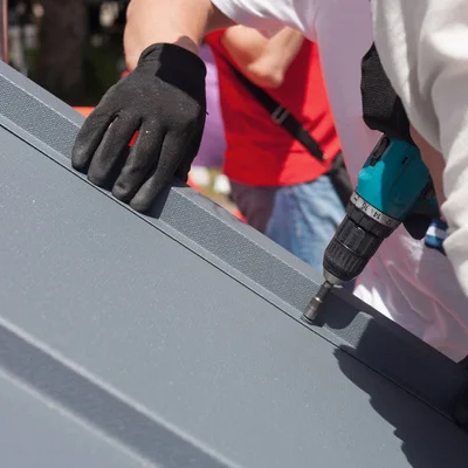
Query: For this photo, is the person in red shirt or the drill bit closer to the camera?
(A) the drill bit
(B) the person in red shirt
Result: A
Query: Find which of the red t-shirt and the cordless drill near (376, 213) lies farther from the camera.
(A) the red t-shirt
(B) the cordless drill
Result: A
